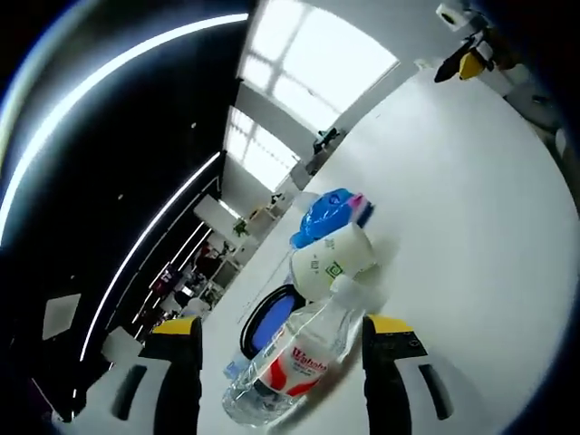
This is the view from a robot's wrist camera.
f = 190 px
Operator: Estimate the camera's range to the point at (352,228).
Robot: ~20.3 centimeters
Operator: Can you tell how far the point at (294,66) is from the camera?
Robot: ~198.9 centimeters
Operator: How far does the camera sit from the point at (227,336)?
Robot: ~45.5 centimeters
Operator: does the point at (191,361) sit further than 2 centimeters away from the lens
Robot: yes
